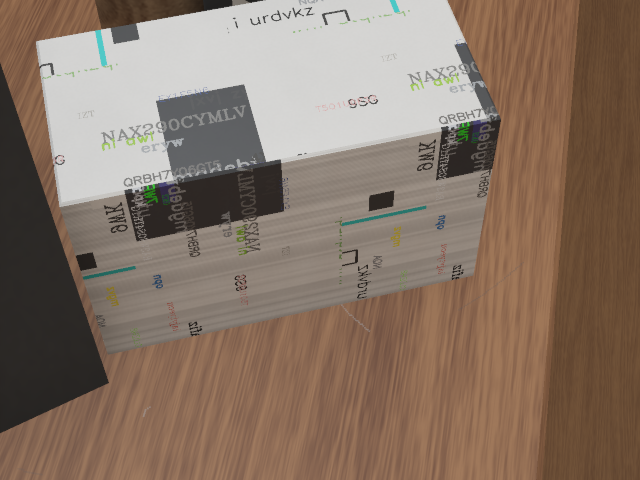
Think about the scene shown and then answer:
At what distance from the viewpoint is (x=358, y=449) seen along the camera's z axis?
349 millimetres

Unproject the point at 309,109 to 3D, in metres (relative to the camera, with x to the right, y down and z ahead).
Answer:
(-0.003, -0.037, 0.322)

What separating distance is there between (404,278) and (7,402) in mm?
132

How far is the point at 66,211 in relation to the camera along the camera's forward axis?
0.306 meters

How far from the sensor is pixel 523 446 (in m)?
0.349

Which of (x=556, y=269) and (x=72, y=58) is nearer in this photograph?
(x=72, y=58)

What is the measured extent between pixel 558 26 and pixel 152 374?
0.217m

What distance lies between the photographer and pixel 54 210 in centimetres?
40.4

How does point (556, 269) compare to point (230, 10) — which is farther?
point (556, 269)

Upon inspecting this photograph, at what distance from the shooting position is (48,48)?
33.7 cm

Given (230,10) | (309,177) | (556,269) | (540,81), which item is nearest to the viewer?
(309,177)

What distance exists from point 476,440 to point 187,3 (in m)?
0.191

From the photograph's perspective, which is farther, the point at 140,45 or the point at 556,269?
the point at 556,269

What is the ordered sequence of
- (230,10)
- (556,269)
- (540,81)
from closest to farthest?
(230,10), (556,269), (540,81)

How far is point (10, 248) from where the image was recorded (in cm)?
29.2

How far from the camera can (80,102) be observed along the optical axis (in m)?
0.325

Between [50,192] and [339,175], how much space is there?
0.134 metres

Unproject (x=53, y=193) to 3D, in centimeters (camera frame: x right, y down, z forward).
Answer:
(-9.6, -1.7, 40.8)

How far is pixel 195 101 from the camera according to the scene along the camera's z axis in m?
0.324

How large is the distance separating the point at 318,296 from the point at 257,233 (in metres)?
0.045

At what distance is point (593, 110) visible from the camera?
147.0cm

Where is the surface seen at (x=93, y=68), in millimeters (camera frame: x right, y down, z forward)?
(-66, -50, 332)

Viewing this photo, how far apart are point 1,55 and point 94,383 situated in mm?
158
